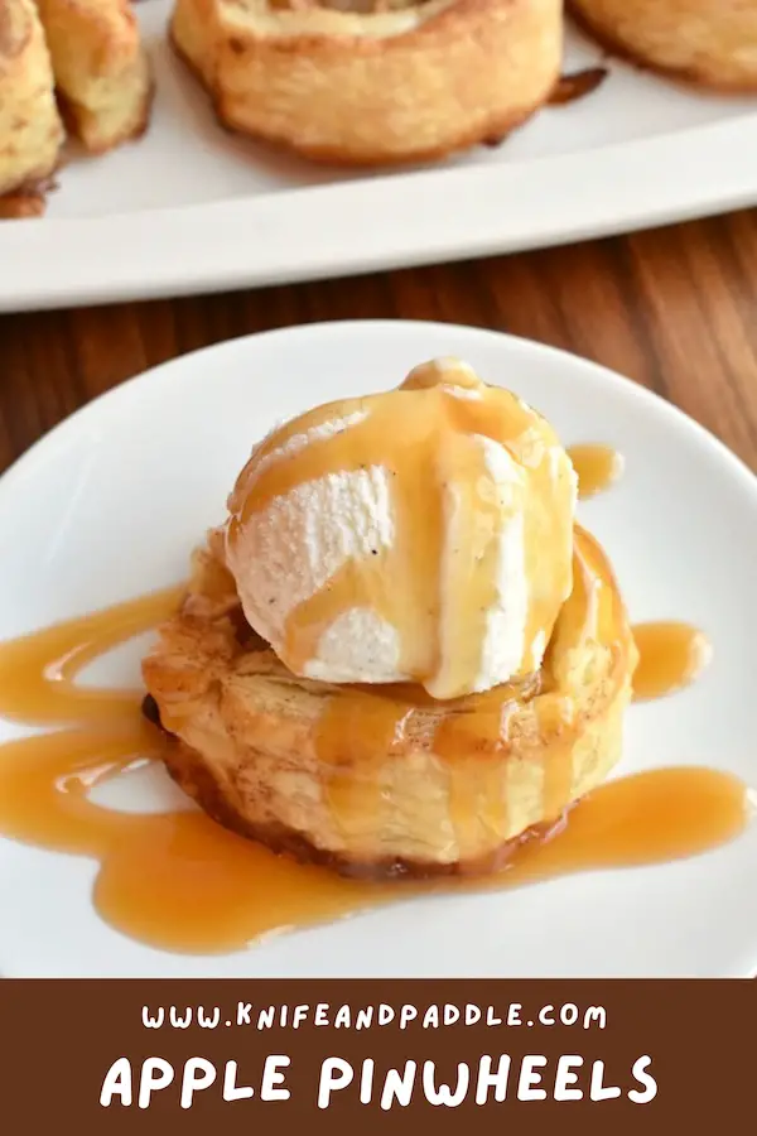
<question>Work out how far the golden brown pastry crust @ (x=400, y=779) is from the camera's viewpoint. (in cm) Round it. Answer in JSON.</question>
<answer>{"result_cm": 31}</answer>
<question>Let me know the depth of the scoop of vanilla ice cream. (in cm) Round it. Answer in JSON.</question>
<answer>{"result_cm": 30}</answer>
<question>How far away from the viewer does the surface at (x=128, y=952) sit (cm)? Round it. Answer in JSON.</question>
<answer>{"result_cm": 31}</answer>
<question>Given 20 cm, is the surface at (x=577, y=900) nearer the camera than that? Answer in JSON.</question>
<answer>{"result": false}</answer>
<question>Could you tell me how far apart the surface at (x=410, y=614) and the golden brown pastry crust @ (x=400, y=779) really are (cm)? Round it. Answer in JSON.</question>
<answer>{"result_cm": 3}</answer>
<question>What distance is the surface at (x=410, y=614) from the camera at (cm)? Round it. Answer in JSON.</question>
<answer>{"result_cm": 30}</answer>
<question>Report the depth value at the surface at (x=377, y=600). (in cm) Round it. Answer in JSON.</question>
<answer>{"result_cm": 30}</answer>
